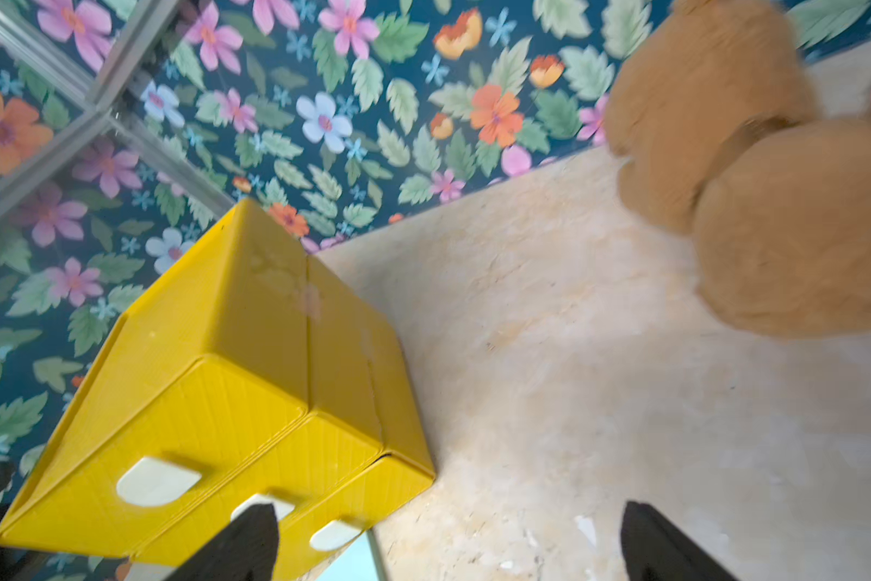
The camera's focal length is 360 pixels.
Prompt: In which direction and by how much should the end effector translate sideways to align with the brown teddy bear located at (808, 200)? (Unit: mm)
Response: It comes to 194 millimetres right.

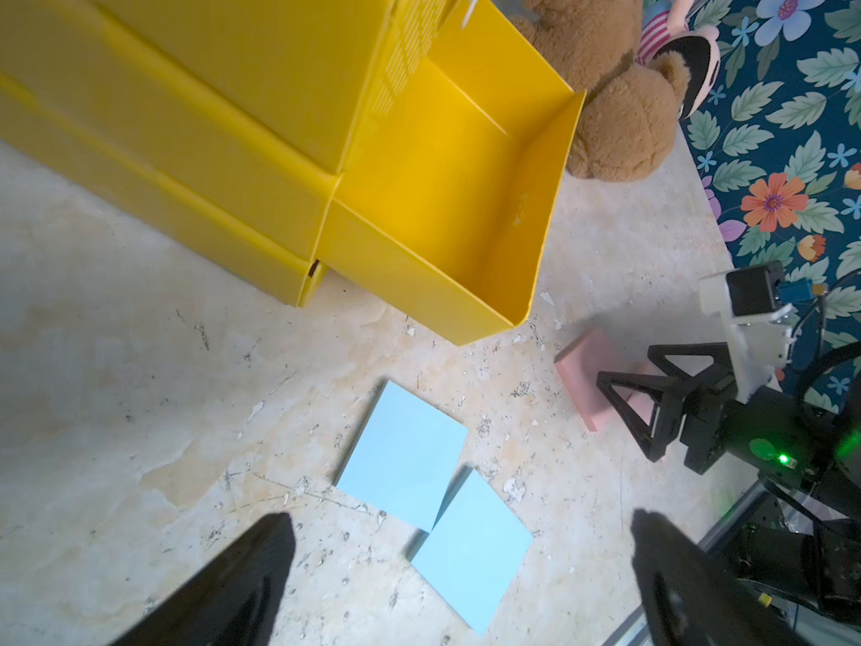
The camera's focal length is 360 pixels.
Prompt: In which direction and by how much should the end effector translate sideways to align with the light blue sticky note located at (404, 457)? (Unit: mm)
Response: It comes to 46 millimetres left.

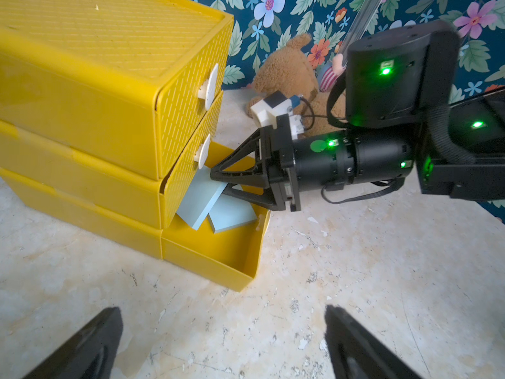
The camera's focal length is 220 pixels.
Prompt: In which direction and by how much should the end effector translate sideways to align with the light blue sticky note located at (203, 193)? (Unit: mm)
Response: It comes to 31 millimetres left.

